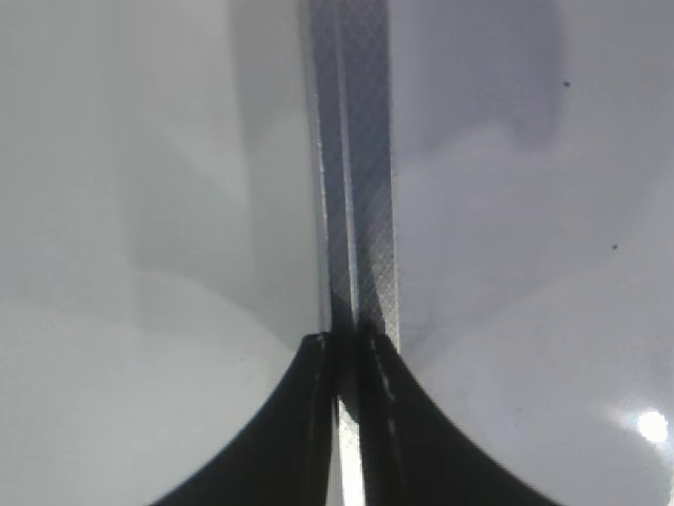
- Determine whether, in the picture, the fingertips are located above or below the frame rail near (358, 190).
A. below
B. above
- A
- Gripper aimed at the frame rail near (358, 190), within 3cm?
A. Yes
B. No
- B
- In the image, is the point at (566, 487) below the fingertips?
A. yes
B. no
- A
